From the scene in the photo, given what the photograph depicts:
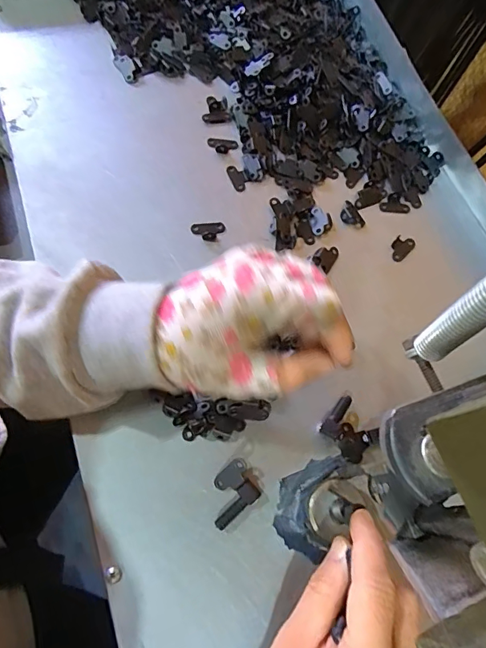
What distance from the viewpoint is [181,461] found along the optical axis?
309 millimetres

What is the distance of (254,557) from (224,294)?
0.182 metres

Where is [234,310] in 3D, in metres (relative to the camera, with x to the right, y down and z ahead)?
(-0.004, -0.007, 0.219)

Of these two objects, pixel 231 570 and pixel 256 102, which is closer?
pixel 231 570

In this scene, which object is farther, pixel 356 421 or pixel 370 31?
pixel 370 31

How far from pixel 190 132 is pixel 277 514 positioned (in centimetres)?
34.9

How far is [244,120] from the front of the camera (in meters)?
0.423

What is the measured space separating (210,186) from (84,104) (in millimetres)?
153

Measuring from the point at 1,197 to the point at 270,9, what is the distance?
118.3 cm

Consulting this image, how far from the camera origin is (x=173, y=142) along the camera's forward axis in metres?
0.418

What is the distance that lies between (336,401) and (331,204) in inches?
7.18

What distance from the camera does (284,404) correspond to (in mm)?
325

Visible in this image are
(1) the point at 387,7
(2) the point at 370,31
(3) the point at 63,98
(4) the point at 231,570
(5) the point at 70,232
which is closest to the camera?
(4) the point at 231,570

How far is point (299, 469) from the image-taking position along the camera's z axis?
12.30 inches

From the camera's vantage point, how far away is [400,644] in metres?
0.210

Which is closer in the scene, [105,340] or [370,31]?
[105,340]

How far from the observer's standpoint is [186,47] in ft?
1.479

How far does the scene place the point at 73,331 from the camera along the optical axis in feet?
0.806

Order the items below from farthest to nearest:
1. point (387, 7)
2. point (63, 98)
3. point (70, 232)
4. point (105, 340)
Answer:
1. point (387, 7)
2. point (63, 98)
3. point (70, 232)
4. point (105, 340)

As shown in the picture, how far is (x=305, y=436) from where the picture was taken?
0.321 metres

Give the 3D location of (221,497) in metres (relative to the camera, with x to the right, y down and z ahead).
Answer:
(-0.015, 0.120, 0.302)

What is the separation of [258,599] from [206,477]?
81 mm

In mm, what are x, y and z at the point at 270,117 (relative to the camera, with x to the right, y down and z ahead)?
(27, -200, 423)
